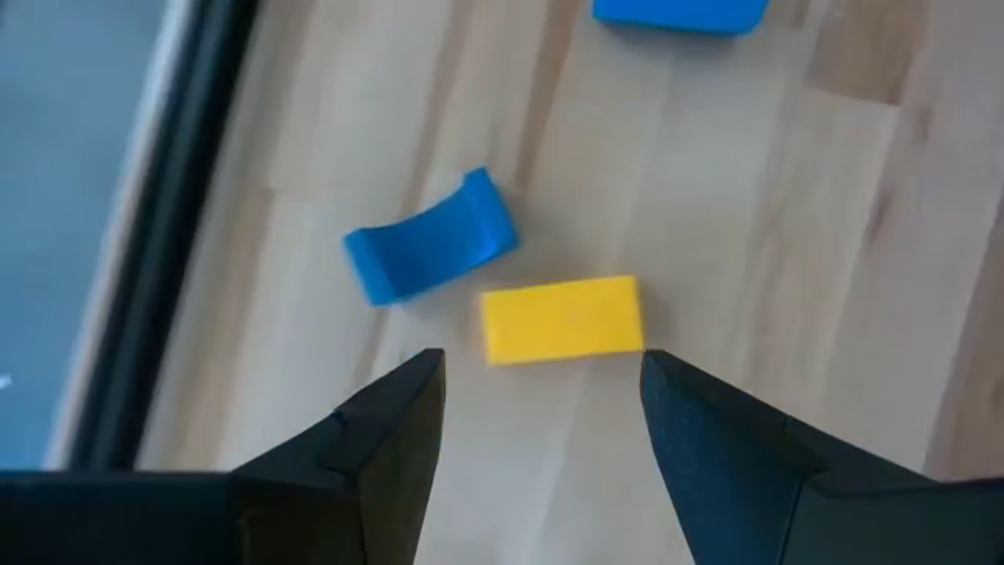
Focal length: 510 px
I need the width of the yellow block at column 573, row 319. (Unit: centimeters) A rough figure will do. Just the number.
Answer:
3
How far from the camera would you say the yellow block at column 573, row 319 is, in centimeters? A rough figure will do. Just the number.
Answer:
20
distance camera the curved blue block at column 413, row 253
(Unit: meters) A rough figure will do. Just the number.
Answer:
0.21
